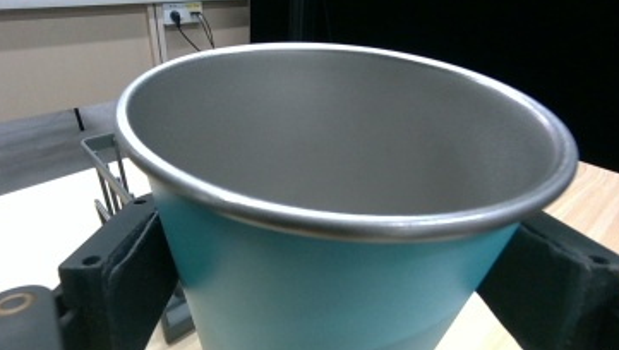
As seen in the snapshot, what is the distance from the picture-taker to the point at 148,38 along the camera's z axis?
4.948 ft

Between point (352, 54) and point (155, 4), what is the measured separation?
1.62 meters

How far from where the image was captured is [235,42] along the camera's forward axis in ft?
5.90

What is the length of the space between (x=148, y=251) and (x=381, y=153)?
0.244ft

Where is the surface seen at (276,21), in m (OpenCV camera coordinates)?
(-0.127, -0.593, 1.444)

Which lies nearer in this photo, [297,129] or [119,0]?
[297,129]

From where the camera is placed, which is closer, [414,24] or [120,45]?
[414,24]

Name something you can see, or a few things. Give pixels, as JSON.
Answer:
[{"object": "cup", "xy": [340, 234]}]

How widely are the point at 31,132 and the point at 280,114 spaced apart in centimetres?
240.1

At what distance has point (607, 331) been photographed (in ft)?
0.22

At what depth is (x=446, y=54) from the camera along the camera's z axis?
3.455ft

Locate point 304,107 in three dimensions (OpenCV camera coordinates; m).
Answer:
(-0.002, -0.021, 0.119)

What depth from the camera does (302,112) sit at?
0.12 m

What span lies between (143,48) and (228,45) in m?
0.41

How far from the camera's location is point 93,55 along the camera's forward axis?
1394 mm

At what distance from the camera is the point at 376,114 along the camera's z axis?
0.12 meters

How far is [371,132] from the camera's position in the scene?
0.390ft

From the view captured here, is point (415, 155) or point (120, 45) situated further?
point (120, 45)
